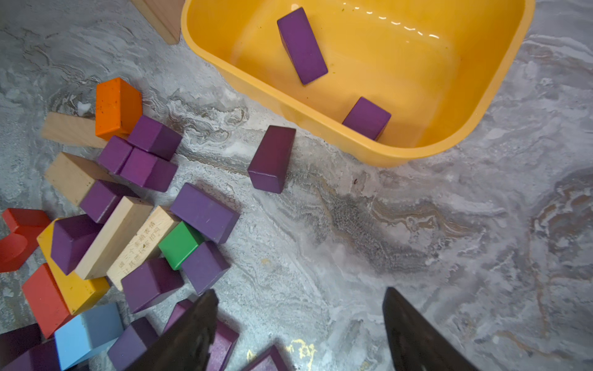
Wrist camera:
- Would the green block at pixel [182, 241] have a smaller row number than the purple bar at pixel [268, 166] in an image array where row 0 is the top?
- No.
- Scanning the camera image from right to left, does the green block at pixel [182, 241] show up earlier than the gripper?
- No.
- If someone wants the gripper to back off from the purple brick at pixel [200, 210], which way, left or right, should they move it in the camera's view?
- Right.
- Going by the picture, should the purple brick at pixel [200, 210] be shifted right or left to make it more off-centre?
- Left.
- Scrolling through this picture from its upper end, which of the purple brick at pixel [200, 210] or the purple cube at pixel [297, 36] do you come across first?
- The purple cube.
- If objects in the photo were listed from top to bottom, which of the purple cube at pixel [297, 36] or the green block at pixel [182, 241] would come later?
- The green block.
